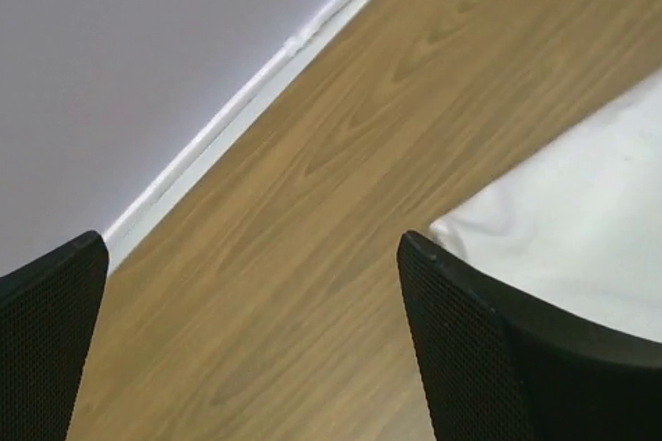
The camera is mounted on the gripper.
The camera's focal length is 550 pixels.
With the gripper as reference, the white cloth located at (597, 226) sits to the right.
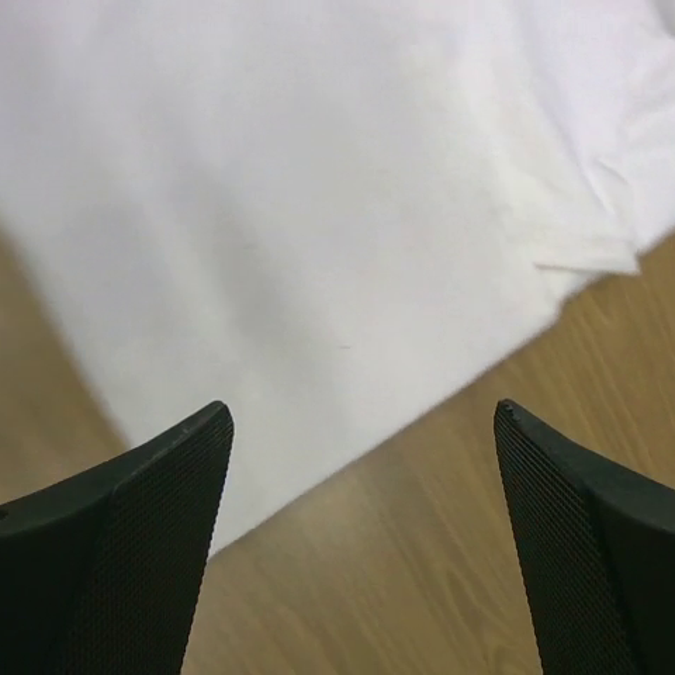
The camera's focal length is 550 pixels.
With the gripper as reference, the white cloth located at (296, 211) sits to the left.
